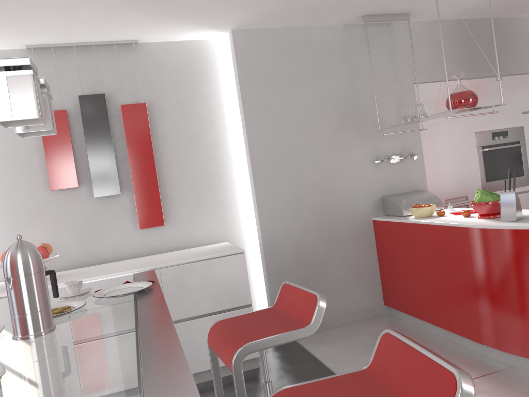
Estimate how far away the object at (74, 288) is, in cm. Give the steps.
Edge pixels: (64, 286), (82, 286)
Physical size ≈ 6.9 cm
Size in pixels = 82 - 64 = 18 px
Focal length ≈ 460 px
Distance = focal length · physical size / size in pixels = 460 · 6.9 / 18 = 176.3 cm
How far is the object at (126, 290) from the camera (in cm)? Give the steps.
Edge pixels: (94, 296), (152, 282)
Physical size ≈ 22.6 cm
Size in pixels = √((152 - 94)² + (296 - 282)²) = 60 px
Distance = focal length · physical size / size in pixels = 460 · 22.6 / 60 = 173.3 cm
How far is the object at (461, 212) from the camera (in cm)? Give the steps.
Edge pixels: (450, 213), (475, 211)
Physical size ≈ 19.5 cm
Size in pixels = √((475 - 450)² + (213 - 211)²) = 25 px
Distance = focal length · physical size / size in pixels = 460 · 19.5 / 25 = 358.8 cm
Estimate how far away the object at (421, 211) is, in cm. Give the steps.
Edge pixels: (409, 210), (435, 207)
Physical size ≈ 20.9 cm
Size in pixels = √((435 - 409)² + (210 - 207)²) = 26 px
Distance = focal length · physical size / size in pixels = 460 · 20.9 / 26 = 369.8 cm
